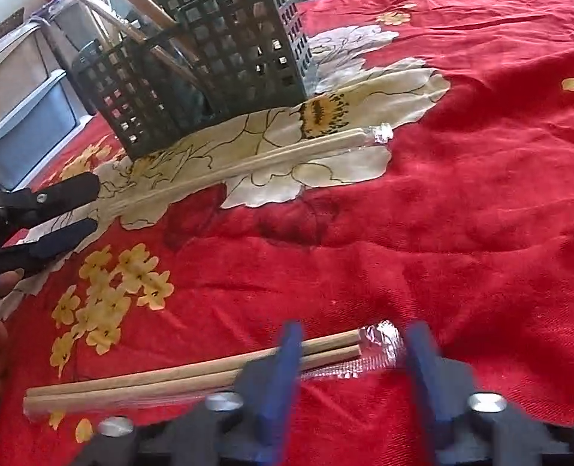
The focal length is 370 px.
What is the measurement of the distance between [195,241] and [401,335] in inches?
4.77

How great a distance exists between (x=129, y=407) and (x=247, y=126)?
0.188 meters

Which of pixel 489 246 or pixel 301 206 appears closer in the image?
pixel 489 246

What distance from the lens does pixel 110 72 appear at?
24.6 cm

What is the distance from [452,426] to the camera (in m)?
0.064

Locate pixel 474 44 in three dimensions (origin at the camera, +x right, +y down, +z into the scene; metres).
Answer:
(0.136, -0.147, 0.227)

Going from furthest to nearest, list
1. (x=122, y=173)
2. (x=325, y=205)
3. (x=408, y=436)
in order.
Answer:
(x=122, y=173) > (x=325, y=205) > (x=408, y=436)

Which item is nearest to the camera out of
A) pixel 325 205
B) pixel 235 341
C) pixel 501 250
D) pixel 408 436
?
pixel 408 436

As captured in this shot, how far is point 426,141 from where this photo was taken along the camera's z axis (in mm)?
174

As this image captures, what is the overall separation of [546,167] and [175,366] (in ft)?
0.597

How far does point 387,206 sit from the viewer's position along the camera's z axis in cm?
15.6

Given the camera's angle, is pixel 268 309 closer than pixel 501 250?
No

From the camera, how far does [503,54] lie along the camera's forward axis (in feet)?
0.663

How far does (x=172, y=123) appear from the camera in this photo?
277 mm

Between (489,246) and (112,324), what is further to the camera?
(112,324)

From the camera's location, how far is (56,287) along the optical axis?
229 millimetres

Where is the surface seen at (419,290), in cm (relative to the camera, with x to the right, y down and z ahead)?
(4.6, 2.0, 12.2)

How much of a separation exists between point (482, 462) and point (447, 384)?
2.5 centimetres

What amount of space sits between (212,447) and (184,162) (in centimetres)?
21.7

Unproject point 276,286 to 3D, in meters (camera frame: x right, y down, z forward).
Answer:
(-0.005, 0.022, 0.151)

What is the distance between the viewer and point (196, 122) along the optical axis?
276 mm

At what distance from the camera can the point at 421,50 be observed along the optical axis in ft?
0.808

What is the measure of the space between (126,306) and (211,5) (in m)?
0.188
